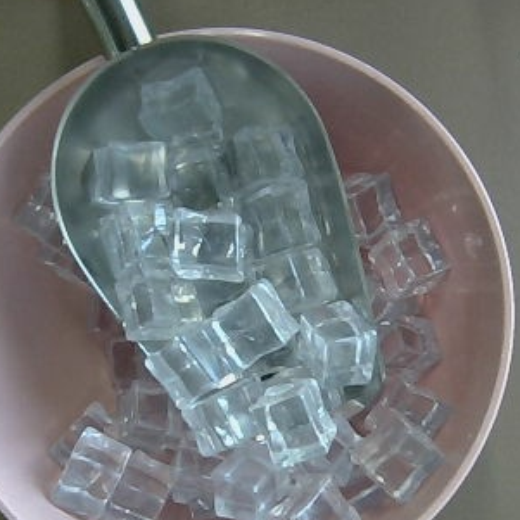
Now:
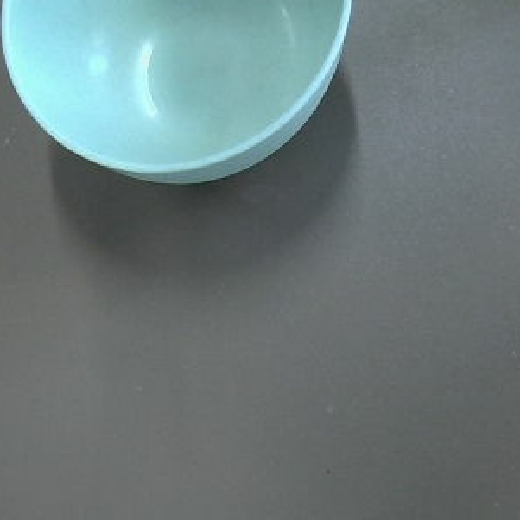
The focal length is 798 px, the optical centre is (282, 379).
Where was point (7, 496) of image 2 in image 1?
out of view
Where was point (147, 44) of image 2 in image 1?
out of view
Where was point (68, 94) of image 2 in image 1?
out of view
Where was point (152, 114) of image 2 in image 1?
out of view
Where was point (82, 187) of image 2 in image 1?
out of view
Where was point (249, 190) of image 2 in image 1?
out of view
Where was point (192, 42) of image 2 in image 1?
out of view
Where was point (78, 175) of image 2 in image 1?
out of view
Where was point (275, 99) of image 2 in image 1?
out of view
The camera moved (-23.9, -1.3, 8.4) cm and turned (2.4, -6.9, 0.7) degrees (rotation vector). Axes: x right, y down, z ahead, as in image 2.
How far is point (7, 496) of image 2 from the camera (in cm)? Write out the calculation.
Match in image 1: out of view, so can't triangulate
Depth ≈ 34.2 cm
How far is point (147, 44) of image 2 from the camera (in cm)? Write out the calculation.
Match in image 1: out of view, so can't triangulate
Depth ≈ 34.4 cm
